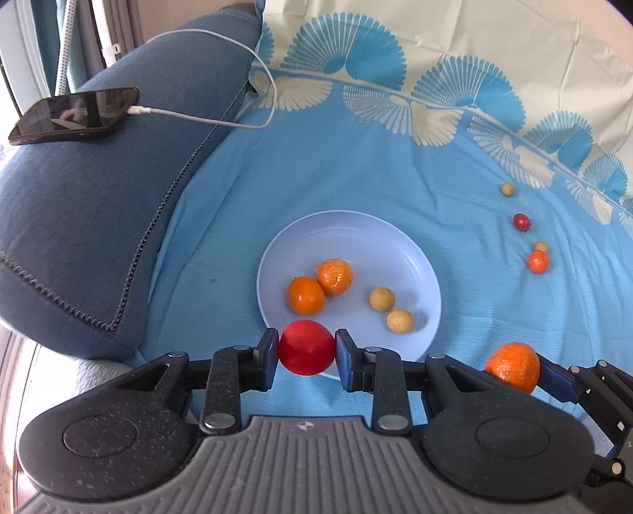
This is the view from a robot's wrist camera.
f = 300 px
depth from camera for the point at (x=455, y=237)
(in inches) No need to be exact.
Roughly 15 in.
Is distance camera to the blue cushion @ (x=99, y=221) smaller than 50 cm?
yep
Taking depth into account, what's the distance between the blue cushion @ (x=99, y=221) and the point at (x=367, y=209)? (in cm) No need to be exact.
Around 32 cm, point to point.
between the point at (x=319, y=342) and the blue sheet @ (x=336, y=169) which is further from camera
It would be the blue sheet @ (x=336, y=169).
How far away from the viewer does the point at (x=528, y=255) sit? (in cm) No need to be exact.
38 cm or so.
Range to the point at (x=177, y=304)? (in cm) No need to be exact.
Close to 29 cm.
